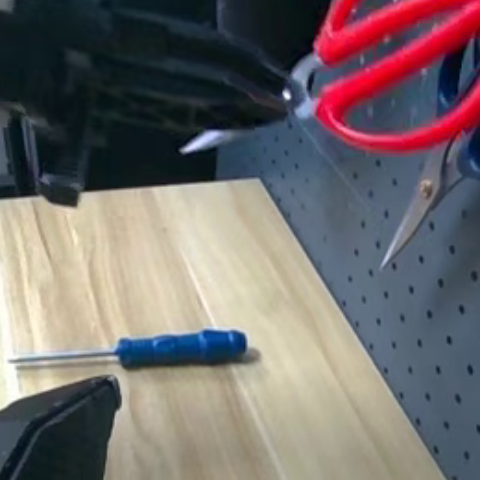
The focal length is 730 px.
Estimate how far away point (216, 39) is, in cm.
28.4
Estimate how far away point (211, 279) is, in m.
0.571
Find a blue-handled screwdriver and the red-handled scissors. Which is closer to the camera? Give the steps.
Blue-handled screwdriver: pixel (205, 348), depth ≈ 48.9 cm
Red-handled scissors: pixel (468, 6), depth ≈ 24.4 cm
Comparison: 24.4 < 48.9
Closer: red-handled scissors
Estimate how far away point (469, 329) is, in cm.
40.0
